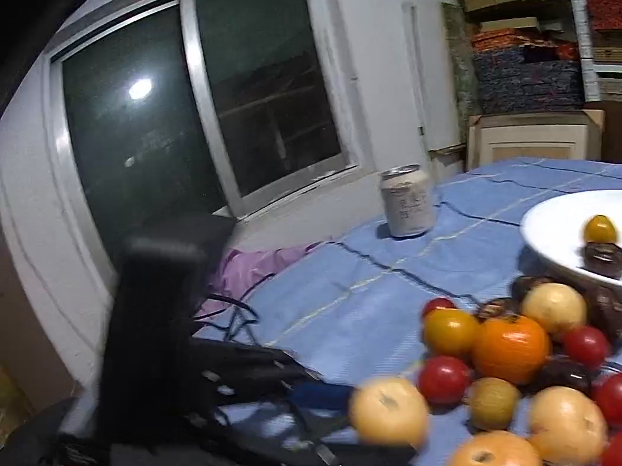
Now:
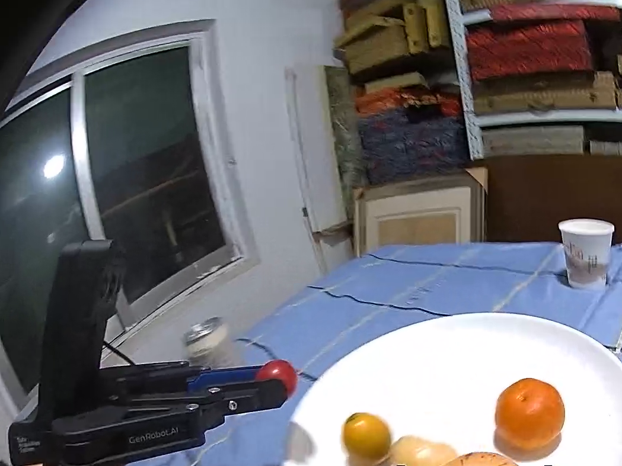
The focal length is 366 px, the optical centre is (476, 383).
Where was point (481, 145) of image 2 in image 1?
[597, 90]
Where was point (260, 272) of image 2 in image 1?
[374, 180]
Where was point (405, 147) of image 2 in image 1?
[521, 83]
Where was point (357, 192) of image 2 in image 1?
[472, 119]
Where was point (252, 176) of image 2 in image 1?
[372, 93]
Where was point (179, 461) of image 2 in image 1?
[367, 270]
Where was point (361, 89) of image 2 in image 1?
[477, 26]
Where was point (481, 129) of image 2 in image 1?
[598, 75]
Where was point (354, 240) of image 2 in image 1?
[466, 162]
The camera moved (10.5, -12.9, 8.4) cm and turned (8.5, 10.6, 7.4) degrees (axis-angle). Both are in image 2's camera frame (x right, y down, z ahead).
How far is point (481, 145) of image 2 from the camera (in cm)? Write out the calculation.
Match in image 1: (597, 90)
Lens distortion: too large to triangulate
Depth by eye ≈ 121.7 cm
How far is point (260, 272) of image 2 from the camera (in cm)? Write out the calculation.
Match in image 1: (374, 180)
Lens distortion: too large to triangulate
Depth by eye ≈ 124.0 cm
